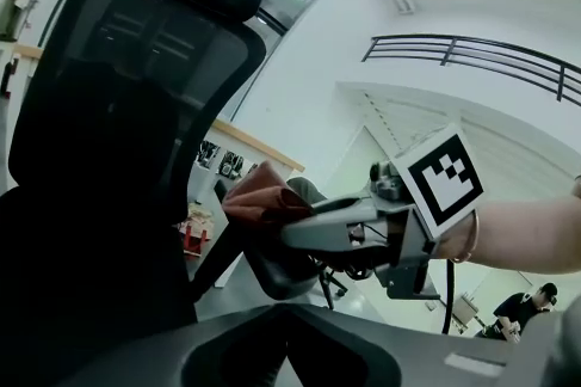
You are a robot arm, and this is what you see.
What would you say the width of the cloth seen at (264,202) is (meters)? Reply in plain English.
Maybe 0.067 m.
Give the depth of the cloth seen at (264,202) relative to the camera. Report lengths in meters. Reply in plain English.
0.175 m or so.
